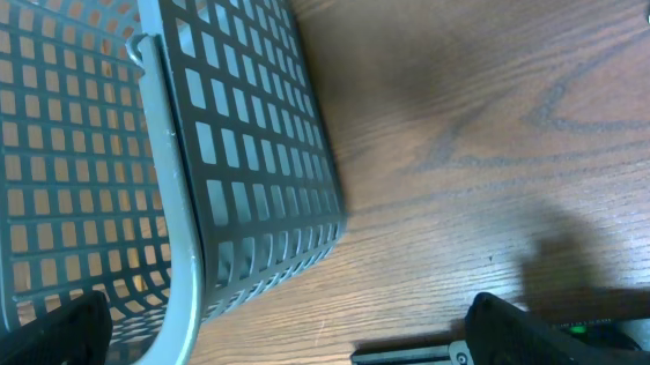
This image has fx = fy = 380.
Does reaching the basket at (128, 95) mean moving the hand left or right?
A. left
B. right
A. left
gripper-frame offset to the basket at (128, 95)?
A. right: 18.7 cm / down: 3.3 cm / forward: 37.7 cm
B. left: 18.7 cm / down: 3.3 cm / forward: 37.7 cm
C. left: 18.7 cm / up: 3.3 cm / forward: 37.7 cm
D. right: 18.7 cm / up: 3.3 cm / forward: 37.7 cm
B. left: 18.7 cm / down: 3.3 cm / forward: 37.7 cm
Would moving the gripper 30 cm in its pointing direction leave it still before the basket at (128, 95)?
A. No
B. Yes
B. Yes
